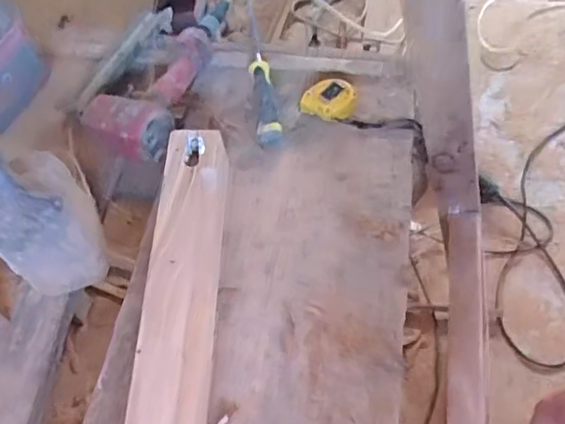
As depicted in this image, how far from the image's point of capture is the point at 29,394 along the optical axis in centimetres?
61.1

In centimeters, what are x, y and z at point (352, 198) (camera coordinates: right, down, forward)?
(8.4, -1.6, 71.2)

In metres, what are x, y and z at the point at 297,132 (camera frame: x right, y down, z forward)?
(0.019, -0.101, 0.759)

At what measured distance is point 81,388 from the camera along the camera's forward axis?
4.273ft

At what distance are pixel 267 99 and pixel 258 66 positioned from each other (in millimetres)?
57

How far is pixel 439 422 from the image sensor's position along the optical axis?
1218mm

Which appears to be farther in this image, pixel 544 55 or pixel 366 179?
pixel 544 55

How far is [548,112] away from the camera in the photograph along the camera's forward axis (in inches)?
62.18

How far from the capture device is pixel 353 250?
2.201 feet

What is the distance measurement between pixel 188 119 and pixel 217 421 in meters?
0.39

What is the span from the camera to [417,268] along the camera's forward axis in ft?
4.64

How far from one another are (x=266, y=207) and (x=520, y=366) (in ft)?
2.83

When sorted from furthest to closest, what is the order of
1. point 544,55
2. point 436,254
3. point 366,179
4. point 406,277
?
1. point 544,55
2. point 436,254
3. point 366,179
4. point 406,277

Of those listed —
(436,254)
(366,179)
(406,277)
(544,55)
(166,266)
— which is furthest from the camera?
(544,55)

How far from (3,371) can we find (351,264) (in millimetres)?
380

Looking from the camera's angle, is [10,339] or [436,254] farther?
[436,254]

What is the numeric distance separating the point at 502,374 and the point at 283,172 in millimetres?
832

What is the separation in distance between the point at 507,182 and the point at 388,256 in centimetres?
96.4

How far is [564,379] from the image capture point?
1.28 m

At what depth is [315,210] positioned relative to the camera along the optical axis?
0.70 meters

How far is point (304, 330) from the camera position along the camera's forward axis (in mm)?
627

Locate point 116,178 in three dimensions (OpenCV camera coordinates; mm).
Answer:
(-211, -42, 753)

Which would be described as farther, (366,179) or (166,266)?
(366,179)
